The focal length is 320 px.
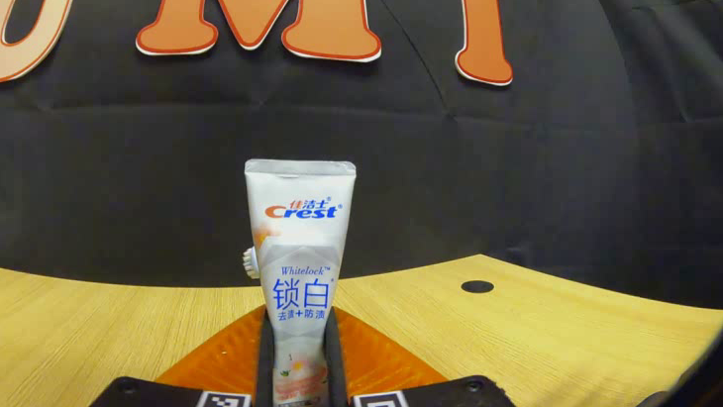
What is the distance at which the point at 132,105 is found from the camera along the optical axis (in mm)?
353

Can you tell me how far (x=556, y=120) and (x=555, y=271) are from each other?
1.557 ft

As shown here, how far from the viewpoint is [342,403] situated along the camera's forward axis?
0.073 metres

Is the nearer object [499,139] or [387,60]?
[387,60]

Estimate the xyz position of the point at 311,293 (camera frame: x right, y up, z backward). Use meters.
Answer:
(-0.018, -0.039, -0.115)

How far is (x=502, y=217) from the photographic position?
700mm

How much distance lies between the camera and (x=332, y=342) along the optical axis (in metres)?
0.109

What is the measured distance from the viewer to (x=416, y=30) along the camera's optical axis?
0.498 m

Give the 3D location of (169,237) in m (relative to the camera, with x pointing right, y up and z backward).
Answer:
(-0.293, -0.067, -0.426)

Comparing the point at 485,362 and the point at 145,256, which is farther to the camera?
the point at 145,256

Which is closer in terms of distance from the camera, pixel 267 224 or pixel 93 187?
pixel 267 224

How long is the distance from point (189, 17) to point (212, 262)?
1.470 feet

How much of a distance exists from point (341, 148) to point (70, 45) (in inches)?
19.82

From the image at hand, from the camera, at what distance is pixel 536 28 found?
623mm

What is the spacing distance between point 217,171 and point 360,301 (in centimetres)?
32.4

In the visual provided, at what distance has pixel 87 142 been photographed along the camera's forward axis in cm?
33.7

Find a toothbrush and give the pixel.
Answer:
[251,261]

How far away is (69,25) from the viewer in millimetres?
264
